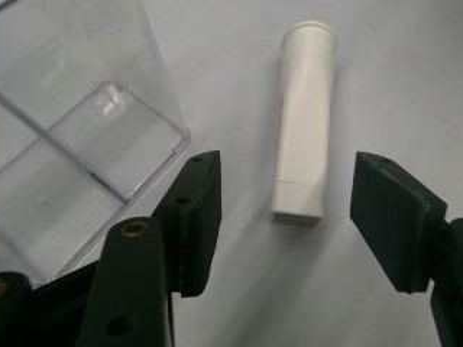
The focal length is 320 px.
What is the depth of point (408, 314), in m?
0.116
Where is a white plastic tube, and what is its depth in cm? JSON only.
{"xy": [310, 41], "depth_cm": 13.8}
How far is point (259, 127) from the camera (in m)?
0.148
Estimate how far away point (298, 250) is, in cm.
12.5
